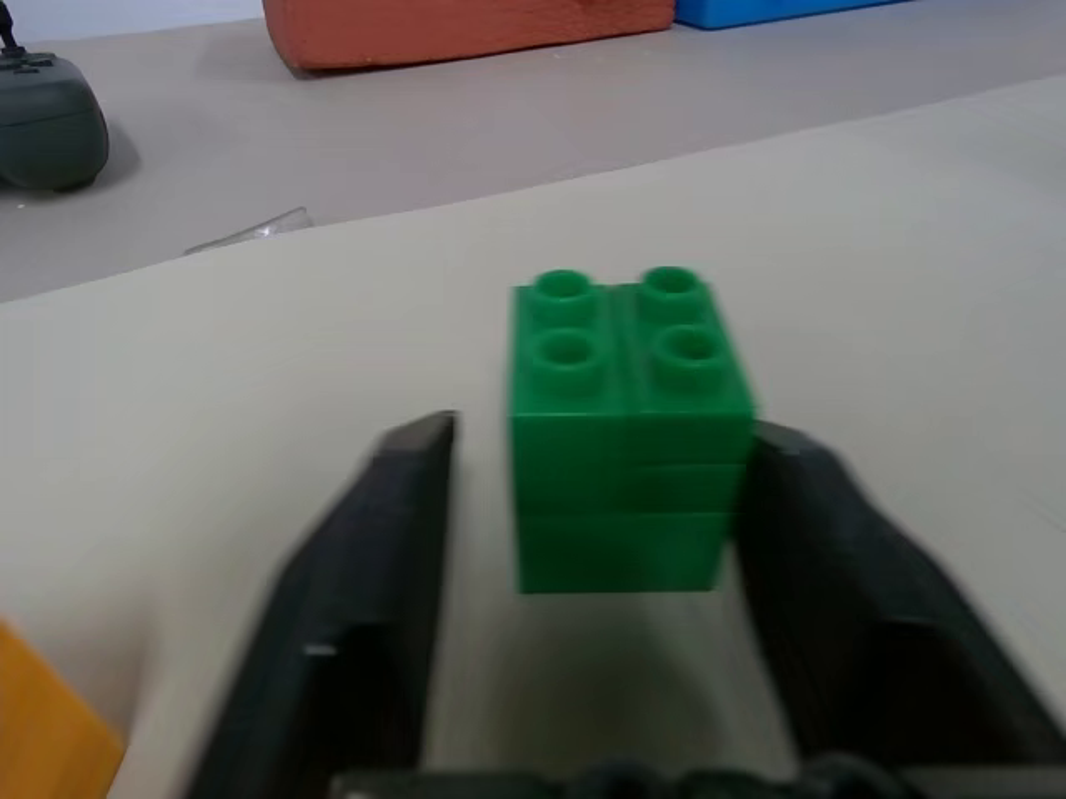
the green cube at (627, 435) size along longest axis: 1.8 inches.
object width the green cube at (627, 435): 1.2 inches.
